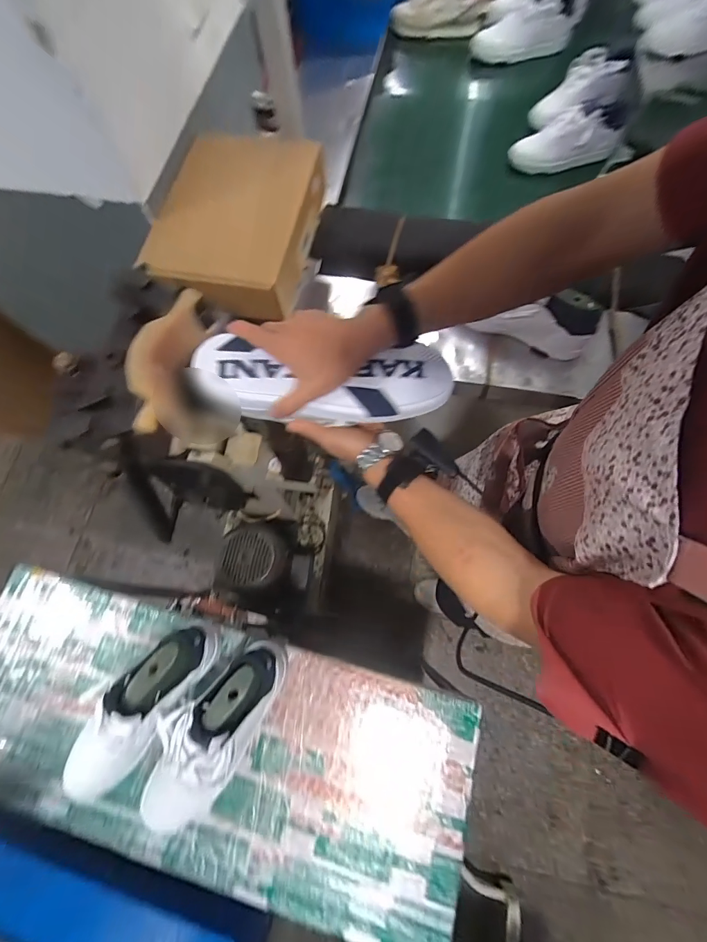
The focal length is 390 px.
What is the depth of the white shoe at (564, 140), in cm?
94.8
